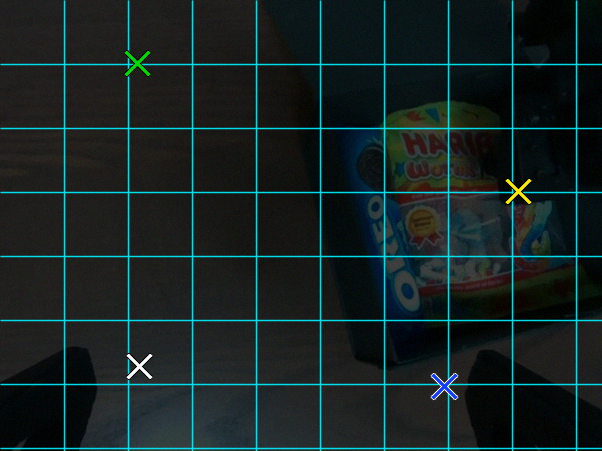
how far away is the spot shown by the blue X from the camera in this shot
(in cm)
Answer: 32.1
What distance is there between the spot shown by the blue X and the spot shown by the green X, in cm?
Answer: 37.3
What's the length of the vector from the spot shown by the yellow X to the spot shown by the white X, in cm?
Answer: 28.4
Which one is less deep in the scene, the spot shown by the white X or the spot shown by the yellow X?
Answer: spot shown by the yellow X
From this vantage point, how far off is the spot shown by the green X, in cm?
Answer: 35.2
